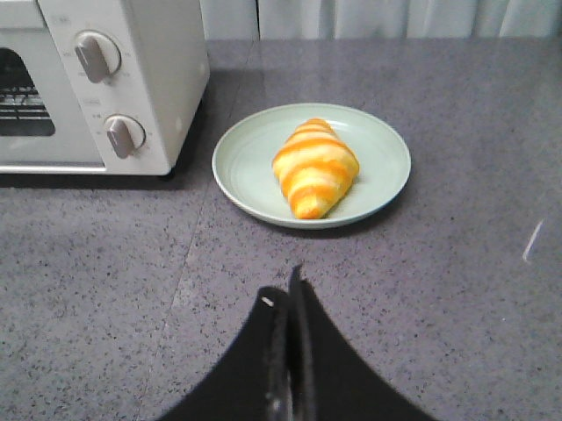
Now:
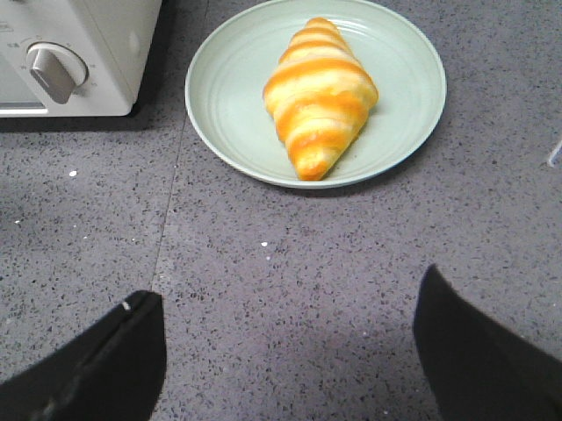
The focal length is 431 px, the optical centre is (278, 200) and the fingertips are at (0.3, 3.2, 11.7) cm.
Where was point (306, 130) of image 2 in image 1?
[304, 185]
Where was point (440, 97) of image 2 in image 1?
[406, 169]
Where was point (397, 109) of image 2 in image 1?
[374, 180]
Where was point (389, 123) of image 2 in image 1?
[368, 189]
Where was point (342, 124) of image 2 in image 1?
[331, 182]
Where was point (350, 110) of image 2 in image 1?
[338, 174]
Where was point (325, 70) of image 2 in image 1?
[319, 145]
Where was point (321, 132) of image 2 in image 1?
[315, 186]
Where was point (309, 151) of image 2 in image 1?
[306, 199]
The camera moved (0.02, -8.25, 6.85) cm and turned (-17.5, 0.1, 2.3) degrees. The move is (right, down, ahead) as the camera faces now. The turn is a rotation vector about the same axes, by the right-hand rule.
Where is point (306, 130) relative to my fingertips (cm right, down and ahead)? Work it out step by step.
Match in image 1: (304, 185)
Lens distortion: small
Corrected for the turn = (304, 185) rotated by (17.5, -0.1, -2.3) degrees = (301, 46)
Disparity in y = 46 − 130 = -84 px
Pixels from centre = 46 − 200 = -154 px
Depth = (focal length × move down − pixels from centre × move ahead) / disparity = (431 × (-8.25) − (-154) × 6.85) / (-84) = (-3555.75 − (-1054.9)) / (-84) = -2500.85 / (-84) = 29.8 cm
Right of the camera = (x − centre x) × depth / focal length = (306 − 278) × 29.8 / 431 = 1.9 cm
Down from the camera = (y − centre y) × depth / focal length = (130 − 200) × 29.8 / 431 = -4.8 cm
From the fingertips = (right, down, depth) − fingertips = (1.9, -4.8, 29.8) − (0.3, 3.2, 11.7) = (1.6, -8.0, 18.1) cm
Would the fingertips close on that exact spot? no
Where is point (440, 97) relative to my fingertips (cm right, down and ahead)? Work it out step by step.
Match in image 1: (406, 169)
Lens distortion: small
Corrected for the turn = (406, 169) rotated by (17.5, -0.1, -2.3) degrees = (410, 24)
Disparity in y = 24 − 97 = -73 px
Pixels from centre = 24 − 200 = -176 px
Depth = (focal length × move down − pixels from centre × move ahead) / disparity = (431 × (-8.25) − (-176) × 6.85) / (-73) = (-3555.75 − (-1205.6)) / (-73) = -2350.15 / (-73) = 32.2 cm
Right of the camera = (x − centre x) × depth / focal length = (440 − 278) × 32.2 / 431 = 12.1 cm
Down from the camera = (y − centre y) × depth / focal length = (97 − 200) × 32.2 / 431 = -7.7 cm
From the fingertips = (right, down, depth) − fingertips = (12.1, -7.7, 32.2) − (0.3, 3.2, 11.7) = (11.8, -10.9, 20.5) cm
Would the fingertips close on that exact spot? no
